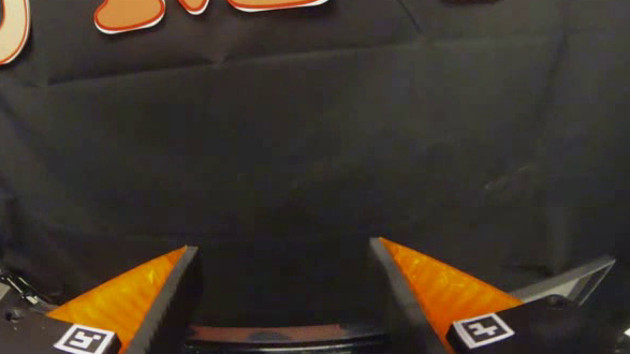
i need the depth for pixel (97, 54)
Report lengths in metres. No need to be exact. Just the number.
0.43
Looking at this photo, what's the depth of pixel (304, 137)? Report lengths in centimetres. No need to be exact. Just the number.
55
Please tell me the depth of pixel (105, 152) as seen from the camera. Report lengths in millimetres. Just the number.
539
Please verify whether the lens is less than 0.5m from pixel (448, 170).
No
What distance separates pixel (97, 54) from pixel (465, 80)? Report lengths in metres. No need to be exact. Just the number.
0.61
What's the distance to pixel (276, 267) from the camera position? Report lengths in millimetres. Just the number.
722
